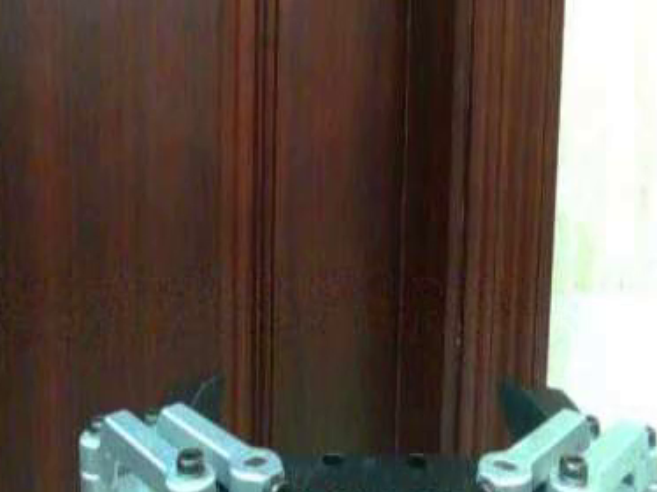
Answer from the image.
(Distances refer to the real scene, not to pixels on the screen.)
The Euclidean distance from point <180, 209> to point <638, 37> measures 38.6 cm.
By my estimate, point <598, 9> is 43.2 cm from the camera.
Ranking point <385, 401> and point <638, 37> by depth, the farther comes out as point <385, 401>.
From the lens, point <81, 354> is about 48.2 cm away.
